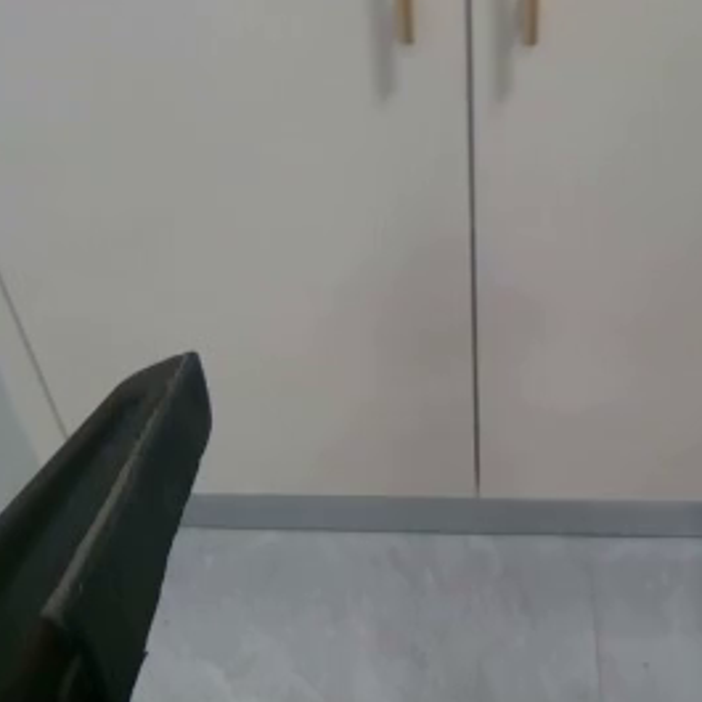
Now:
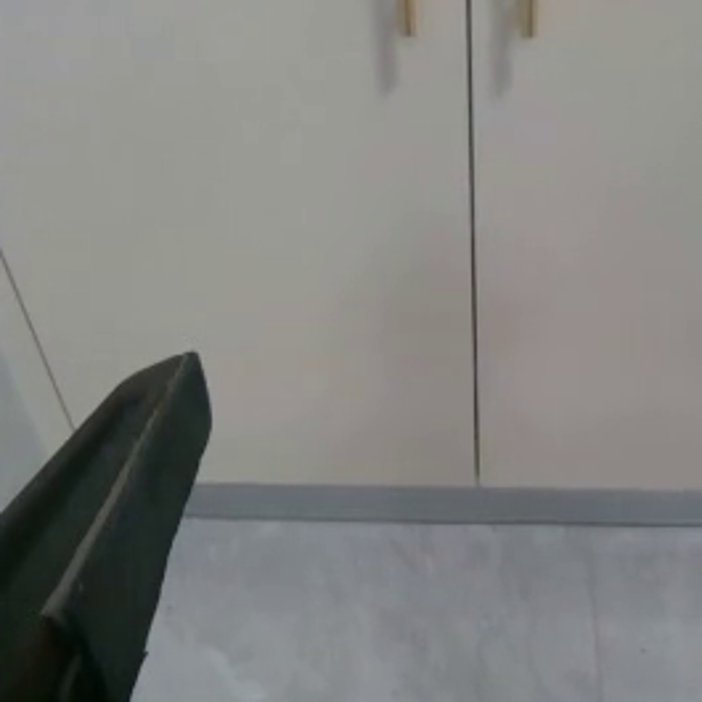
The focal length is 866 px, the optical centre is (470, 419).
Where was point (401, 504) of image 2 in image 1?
[400, 515]
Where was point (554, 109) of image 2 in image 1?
[556, 118]
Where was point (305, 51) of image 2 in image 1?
[302, 58]
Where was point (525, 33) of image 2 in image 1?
[527, 40]
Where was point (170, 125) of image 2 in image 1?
[165, 133]
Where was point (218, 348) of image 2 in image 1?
[217, 351]
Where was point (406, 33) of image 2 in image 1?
[405, 40]
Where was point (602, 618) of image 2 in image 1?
[603, 631]
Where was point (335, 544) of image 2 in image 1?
[333, 555]
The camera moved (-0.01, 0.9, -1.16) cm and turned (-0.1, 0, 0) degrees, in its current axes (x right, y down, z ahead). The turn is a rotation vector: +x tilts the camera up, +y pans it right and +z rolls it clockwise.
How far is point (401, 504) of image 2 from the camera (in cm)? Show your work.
Same point in image 1: (400, 515)
Lens distortion: small
With the camera's turn undone = (400, 515) rotated by (0.1, 0, 0) degrees = (400, 513)
Disparity in y = 513 - 504 = 9 px, too small to triangulate
Depth by eye: about 100.0 cm
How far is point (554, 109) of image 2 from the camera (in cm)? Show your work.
Same point in image 1: (556, 118)
Lens distortion: small
With the camera's turn undone = (556, 118) rotated by (0.1, 0, 0) degrees = (556, 116)
Disparity in y = 116 - 109 = 7 px, too small to triangulate
Depth by eye: about 64.6 cm
